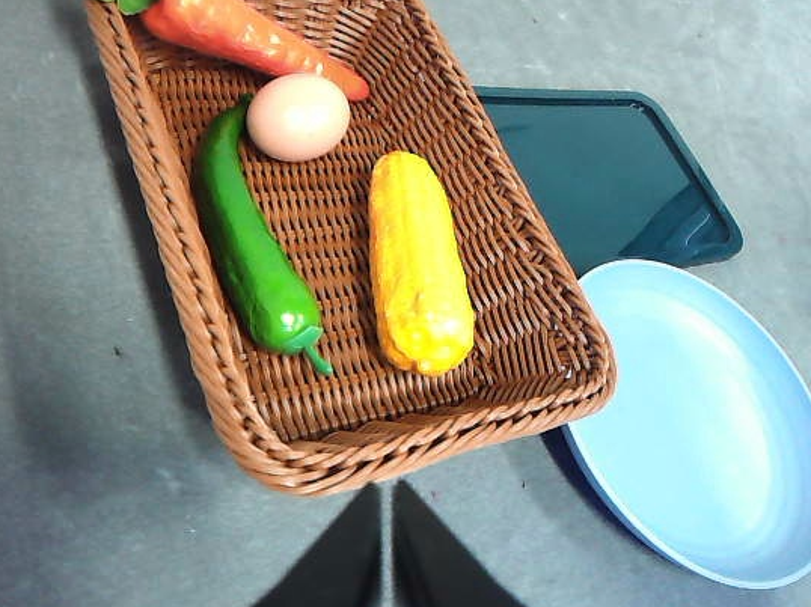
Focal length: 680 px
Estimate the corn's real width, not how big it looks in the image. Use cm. 4.3 centimeters
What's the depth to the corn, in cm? 30.7 centimeters
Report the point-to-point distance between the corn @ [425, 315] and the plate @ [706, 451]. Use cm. 22.5 centimeters
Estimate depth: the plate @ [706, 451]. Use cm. 42.0 centimeters
